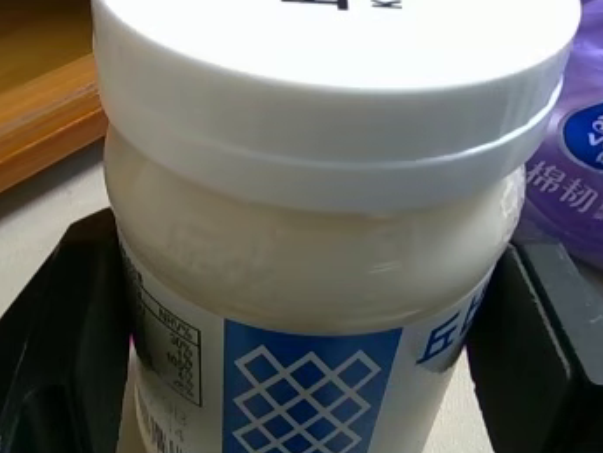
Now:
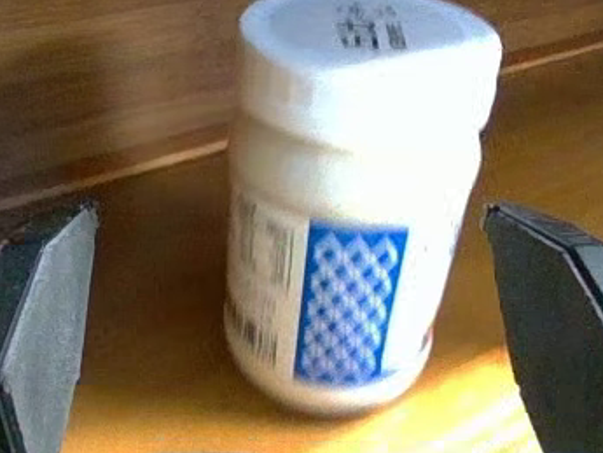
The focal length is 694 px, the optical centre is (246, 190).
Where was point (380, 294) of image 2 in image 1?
moved
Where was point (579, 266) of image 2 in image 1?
on the gripper
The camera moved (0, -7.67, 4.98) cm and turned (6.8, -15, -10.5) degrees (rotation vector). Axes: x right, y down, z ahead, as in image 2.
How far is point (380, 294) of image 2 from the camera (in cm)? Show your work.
In image 1: it moved, so can't triangulate
Depth ≈ 16.3 cm
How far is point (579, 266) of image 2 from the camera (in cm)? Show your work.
In image 1: it moves with the camera, so can't triangulate
Depth ≈ 9.0 cm
